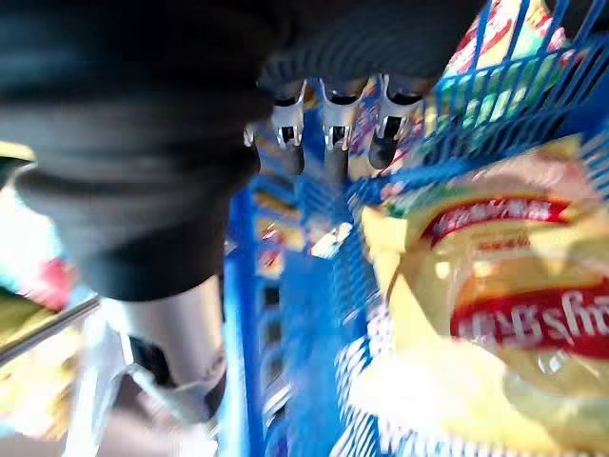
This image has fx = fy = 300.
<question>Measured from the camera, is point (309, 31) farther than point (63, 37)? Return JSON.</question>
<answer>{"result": true}</answer>
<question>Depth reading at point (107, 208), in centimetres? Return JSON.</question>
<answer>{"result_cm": 4.8}</answer>
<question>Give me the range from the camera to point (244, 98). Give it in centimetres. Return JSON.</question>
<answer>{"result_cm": 4.9}</answer>
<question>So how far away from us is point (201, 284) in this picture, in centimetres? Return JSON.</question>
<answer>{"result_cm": 6.7}</answer>
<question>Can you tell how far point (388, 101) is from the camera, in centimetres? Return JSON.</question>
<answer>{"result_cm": 12.8}</answer>
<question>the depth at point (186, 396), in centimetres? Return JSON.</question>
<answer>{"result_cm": 8.0}</answer>
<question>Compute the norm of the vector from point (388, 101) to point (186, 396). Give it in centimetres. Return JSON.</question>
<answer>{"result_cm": 13.1}</answer>
